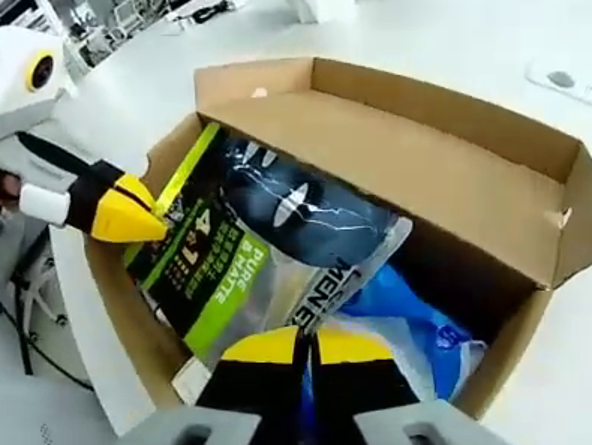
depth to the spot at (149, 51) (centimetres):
86
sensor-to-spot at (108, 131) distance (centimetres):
56
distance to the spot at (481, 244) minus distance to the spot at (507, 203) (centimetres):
-3
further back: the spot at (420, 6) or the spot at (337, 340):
spot at (420, 6)
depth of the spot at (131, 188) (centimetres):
19
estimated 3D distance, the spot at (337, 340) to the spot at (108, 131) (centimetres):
66
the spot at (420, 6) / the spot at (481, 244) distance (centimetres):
56
